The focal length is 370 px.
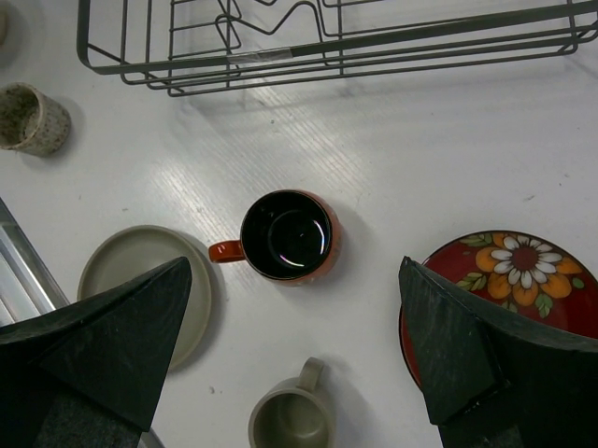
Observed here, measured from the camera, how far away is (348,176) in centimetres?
34.3

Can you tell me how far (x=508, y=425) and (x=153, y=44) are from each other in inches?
17.89

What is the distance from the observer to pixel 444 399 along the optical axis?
100 mm

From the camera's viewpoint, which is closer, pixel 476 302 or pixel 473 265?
pixel 476 302

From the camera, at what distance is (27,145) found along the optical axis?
1.233ft

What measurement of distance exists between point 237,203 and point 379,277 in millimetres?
152

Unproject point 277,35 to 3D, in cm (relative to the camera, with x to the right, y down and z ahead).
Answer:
(-3.0, -18.9, 37.0)

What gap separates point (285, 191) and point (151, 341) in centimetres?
19.3

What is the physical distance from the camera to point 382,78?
0.347 m

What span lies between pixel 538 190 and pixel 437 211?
0.280 ft

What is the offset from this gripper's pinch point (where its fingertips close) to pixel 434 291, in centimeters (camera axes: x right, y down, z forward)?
(4.3, 0.2, -4.1)

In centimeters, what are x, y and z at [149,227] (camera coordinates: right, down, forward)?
(-15.6, 0.5, 36.4)

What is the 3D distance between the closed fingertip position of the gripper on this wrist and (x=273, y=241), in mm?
181

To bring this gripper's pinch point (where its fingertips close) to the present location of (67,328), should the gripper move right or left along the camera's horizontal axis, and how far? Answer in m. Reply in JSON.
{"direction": "left", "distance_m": 0.046}

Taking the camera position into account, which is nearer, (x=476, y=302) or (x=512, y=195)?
(x=476, y=302)

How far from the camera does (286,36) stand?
0.368m

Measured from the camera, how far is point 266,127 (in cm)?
36.4

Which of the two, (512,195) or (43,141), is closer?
(512,195)

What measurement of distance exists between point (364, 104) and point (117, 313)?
1.006 ft

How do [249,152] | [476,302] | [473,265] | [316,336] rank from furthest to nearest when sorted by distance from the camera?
[249,152] > [316,336] > [473,265] > [476,302]

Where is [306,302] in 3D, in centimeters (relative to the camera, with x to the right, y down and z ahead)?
(0.1, 7.4, 33.7)

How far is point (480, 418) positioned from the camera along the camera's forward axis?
79 millimetres

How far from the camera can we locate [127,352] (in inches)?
3.89

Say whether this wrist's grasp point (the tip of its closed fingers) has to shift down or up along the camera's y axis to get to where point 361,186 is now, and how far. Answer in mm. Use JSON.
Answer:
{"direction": "up", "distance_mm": 52}

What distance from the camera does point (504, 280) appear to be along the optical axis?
0.302 metres

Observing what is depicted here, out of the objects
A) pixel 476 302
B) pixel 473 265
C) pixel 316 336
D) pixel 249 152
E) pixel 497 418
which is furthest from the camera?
pixel 249 152

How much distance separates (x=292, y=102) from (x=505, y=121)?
0.643 ft
